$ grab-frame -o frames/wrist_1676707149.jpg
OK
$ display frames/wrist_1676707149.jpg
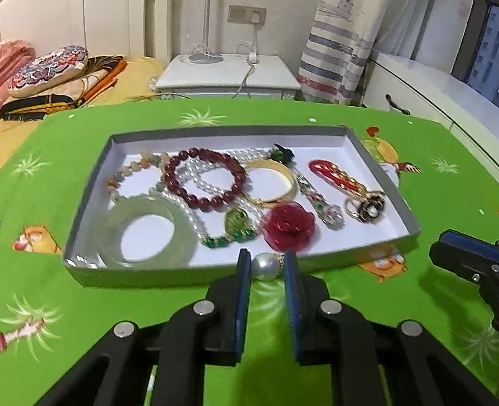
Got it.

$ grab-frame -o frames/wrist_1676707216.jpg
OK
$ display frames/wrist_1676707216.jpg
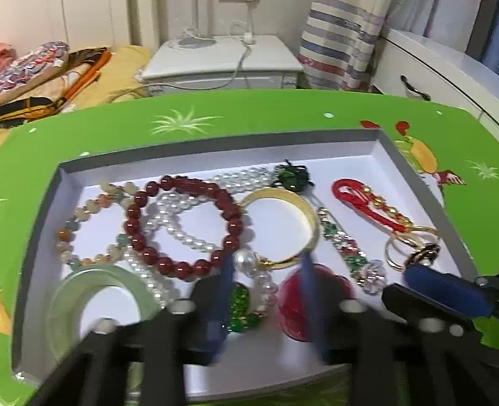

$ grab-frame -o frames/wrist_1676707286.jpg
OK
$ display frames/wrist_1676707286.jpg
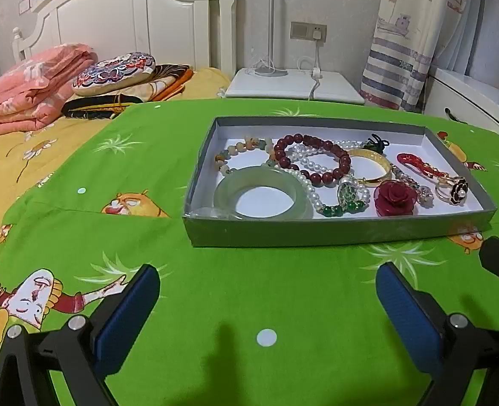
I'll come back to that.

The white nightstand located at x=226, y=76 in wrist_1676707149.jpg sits 35 inches from the camera.
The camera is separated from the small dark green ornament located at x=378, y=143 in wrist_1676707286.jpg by 11 inches.
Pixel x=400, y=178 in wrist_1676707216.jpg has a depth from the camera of 8 inches.
